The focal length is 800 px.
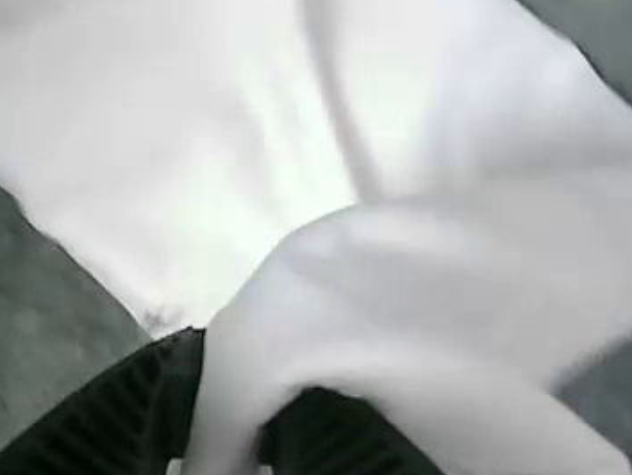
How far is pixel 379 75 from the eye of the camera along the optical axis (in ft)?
0.664

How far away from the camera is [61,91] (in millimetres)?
196

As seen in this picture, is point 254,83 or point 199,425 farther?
point 254,83

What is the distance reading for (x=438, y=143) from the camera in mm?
206

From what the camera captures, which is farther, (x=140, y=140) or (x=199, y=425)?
(x=140, y=140)

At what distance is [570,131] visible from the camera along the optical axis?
21.2 cm

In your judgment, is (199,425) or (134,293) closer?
(199,425)

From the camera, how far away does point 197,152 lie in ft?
0.653

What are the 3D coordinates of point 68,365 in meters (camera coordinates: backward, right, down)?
(-0.226, -0.070, 0.036)

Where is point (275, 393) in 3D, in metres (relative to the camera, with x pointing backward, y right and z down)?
(-0.121, -0.006, 0.023)

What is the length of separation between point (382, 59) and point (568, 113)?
51mm

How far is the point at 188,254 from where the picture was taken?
8.03 inches

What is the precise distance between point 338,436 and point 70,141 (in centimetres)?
12.2

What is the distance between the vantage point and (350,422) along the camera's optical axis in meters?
0.109

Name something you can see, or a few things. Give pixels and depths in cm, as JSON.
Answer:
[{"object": "white shirt", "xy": [281, 99], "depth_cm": 19.8}]

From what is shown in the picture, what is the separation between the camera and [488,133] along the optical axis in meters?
0.208

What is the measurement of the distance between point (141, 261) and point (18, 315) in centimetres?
4.4
